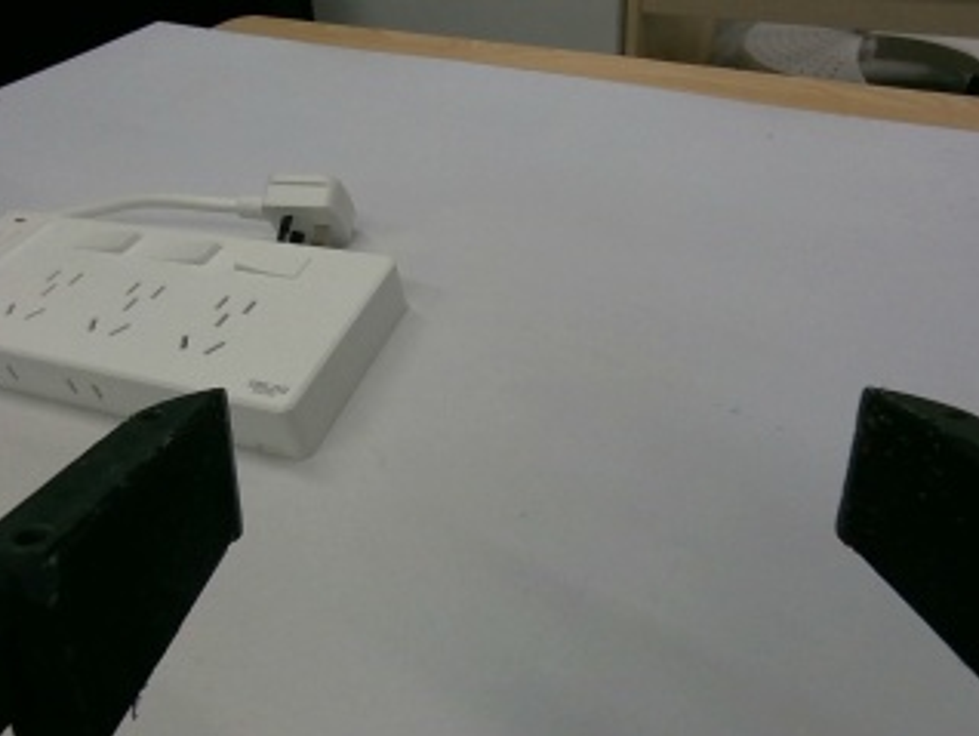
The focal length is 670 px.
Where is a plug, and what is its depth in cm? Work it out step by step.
Position in the image: (306, 207)
Opposite edges: (260, 210), (352, 210)
Size in the image = 352 - 260 = 92 px
Real size ≈ 4.1 cm
Distance from the camera = focal length * real size / size in the image = 670 * 4.1 / 92 = 29.9 cm
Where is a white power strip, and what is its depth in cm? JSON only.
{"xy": [109, 315], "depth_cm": 25.5}
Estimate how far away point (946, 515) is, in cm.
7.8
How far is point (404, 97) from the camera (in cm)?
44.1
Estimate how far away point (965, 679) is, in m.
0.156
